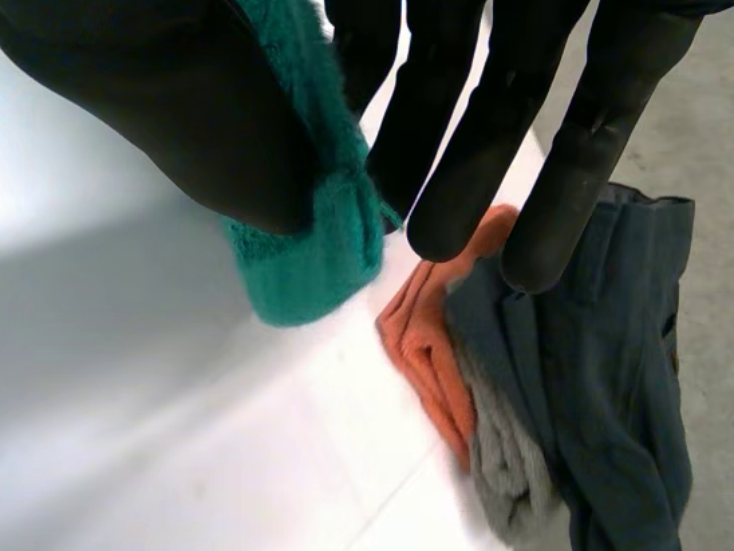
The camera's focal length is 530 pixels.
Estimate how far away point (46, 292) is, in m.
0.242
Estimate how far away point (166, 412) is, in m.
0.268
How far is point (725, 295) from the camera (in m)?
0.668
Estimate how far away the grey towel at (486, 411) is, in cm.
35.2
